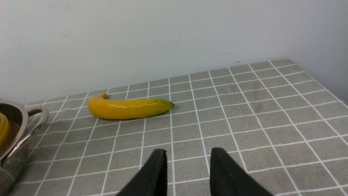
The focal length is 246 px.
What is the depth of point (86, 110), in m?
0.52
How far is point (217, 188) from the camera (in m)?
0.10
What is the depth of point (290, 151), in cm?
33.6
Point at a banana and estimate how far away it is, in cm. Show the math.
Pixel: (128, 108)
Endpoints: (87, 104), (167, 111)
Apparent size = sqrt((167 - 87)^2 + (111 - 104)^2) = 80 px
Actual size ≈ 15.9 cm
Depth = focal length * actual size / apparent size = 246 * 15.9 / 80 = 48.9 cm
